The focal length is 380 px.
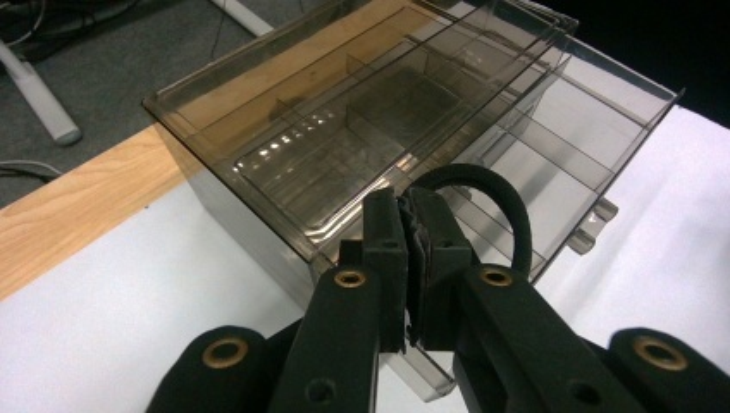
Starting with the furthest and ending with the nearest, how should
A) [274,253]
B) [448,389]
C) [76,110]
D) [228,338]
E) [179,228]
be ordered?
[76,110]
[179,228]
[274,253]
[448,389]
[228,338]

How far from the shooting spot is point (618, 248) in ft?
0.876

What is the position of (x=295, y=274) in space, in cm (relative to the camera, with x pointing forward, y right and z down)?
(17.7, -3.3, 3.2)

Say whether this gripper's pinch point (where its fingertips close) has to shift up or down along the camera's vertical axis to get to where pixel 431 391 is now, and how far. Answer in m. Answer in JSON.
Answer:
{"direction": "down", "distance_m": 0.061}

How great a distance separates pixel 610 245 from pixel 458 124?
0.167 metres

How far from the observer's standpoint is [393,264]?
0.079m

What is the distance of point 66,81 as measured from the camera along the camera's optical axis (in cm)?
125.8

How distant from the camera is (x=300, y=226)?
0.150 m

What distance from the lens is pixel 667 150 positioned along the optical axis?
318 millimetres

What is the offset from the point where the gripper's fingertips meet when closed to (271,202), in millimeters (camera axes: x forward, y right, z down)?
(42, -49, -9)

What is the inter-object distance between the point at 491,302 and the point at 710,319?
274 millimetres

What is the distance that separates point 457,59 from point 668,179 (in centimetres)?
20.2

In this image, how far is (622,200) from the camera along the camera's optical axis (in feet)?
0.951

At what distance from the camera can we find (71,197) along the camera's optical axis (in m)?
0.301

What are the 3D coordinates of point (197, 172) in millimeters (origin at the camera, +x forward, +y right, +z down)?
(195, -88, -18)

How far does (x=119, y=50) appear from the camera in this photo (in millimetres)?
1351

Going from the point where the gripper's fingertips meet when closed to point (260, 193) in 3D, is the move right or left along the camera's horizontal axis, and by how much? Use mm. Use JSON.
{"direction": "left", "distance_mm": 54}

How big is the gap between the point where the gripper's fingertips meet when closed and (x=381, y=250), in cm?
3.6

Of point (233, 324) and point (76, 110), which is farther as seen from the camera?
point (76, 110)

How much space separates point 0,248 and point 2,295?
0.040 metres

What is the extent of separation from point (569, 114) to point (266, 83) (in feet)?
0.673

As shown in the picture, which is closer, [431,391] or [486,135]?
[431,391]

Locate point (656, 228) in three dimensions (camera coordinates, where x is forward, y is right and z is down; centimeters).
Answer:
(27.7, 21.8, 1.6)

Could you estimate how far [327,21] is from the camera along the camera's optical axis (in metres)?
0.250

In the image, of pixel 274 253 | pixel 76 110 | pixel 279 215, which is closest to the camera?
pixel 279 215

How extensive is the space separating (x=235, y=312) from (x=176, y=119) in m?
0.122

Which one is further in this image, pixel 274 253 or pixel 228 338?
pixel 274 253
